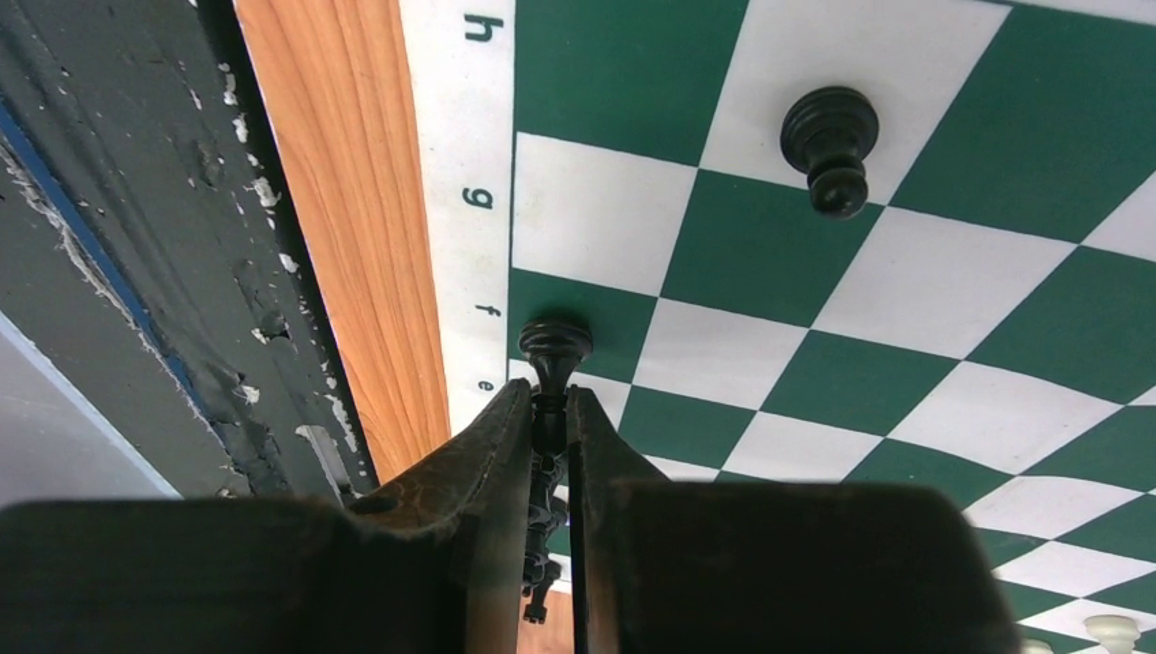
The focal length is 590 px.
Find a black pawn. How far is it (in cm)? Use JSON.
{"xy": [829, 136], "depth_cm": 9.5}
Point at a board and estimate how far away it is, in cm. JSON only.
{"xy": [912, 344], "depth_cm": 13.8}
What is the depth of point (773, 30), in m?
0.093
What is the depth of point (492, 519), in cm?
8.5
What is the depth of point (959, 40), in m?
0.089
